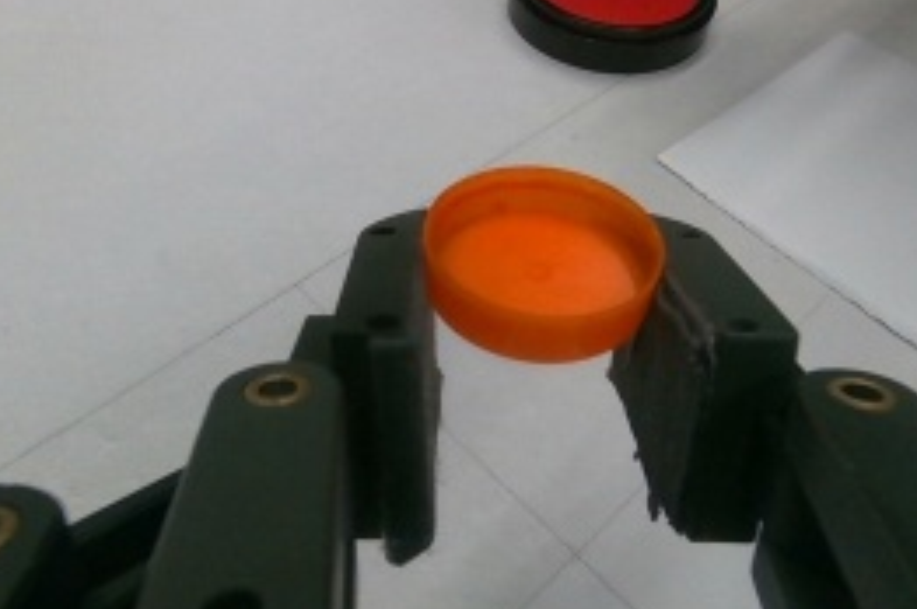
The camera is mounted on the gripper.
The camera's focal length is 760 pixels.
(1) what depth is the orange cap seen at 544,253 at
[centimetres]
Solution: around 10.6 centimetres
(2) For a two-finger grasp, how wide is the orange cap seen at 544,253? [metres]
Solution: around 0.031 metres
